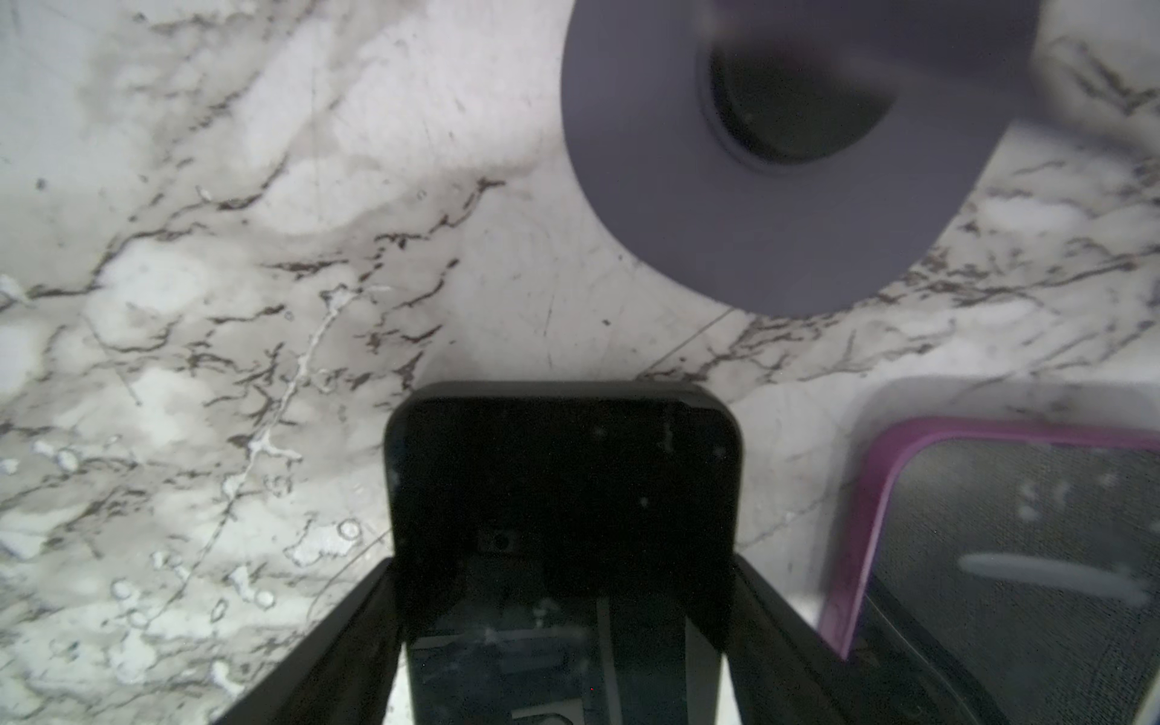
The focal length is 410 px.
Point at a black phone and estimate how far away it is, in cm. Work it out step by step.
Position in the image: (562, 492)
Edge pixels: (395, 554), (731, 554)
Size in the image = 731 - 395 = 336 px
Real size ~ 6.6 cm
Depth = focal length * real size / size in the image = 410 * 6.6 / 336 = 8.1 cm
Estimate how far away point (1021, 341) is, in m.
0.078
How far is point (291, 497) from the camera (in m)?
0.087
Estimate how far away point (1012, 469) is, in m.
0.081
